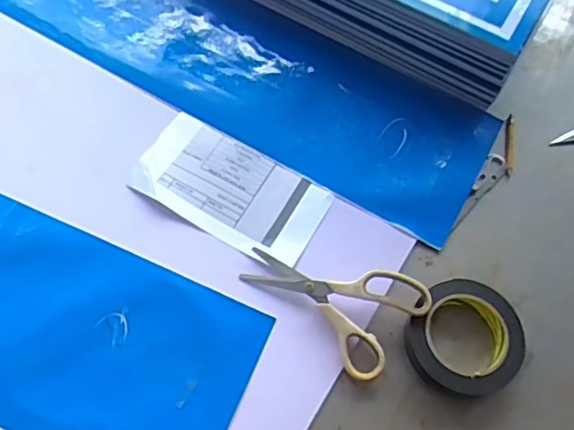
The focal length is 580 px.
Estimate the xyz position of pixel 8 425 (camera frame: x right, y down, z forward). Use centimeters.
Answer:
(-25.5, 19.3, 53.0)

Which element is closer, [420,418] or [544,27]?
[420,418]

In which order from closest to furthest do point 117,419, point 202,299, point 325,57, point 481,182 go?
point 117,419 < point 202,299 < point 481,182 < point 325,57

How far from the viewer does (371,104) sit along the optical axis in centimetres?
71.2

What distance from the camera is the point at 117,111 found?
0.668 metres

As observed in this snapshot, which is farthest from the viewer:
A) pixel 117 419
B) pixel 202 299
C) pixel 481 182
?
pixel 481 182

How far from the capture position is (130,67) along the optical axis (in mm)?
713

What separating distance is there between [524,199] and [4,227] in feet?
1.876

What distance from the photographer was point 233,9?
0.777 meters

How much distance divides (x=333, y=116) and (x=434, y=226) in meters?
0.180

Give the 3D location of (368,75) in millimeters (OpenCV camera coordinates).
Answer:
(106, -181, 749)

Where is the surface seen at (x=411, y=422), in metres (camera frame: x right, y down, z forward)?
(0.119, 0.199, 0.557)

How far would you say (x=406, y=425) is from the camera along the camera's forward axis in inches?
21.86

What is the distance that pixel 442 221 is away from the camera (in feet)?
2.119

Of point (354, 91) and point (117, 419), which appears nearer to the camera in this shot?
point (117, 419)

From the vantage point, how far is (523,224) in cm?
64.0

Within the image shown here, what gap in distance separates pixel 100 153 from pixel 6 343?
0.221 m

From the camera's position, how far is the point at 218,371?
561 mm

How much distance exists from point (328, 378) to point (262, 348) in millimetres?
71

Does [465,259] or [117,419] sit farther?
[465,259]

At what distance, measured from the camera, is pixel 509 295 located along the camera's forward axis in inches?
24.16

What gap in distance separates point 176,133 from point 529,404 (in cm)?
47.0

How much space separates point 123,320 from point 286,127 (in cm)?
28.9
